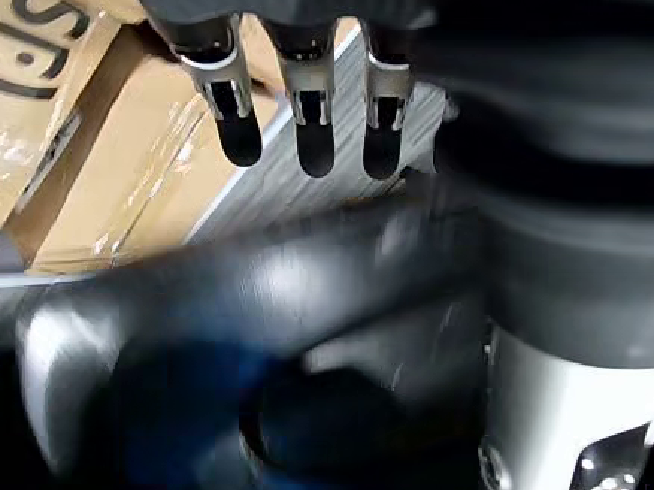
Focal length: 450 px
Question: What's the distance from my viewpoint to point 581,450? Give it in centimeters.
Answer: Depth: 9.6 cm.

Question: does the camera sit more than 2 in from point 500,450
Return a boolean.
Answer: true

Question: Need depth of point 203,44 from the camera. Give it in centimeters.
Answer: About 12.6 cm.

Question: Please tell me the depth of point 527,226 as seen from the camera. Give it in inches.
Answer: Looks like 2.5 in.

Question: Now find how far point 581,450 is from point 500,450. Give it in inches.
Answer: About 0.8 in, straight-line.

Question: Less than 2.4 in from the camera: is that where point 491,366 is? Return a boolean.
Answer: false

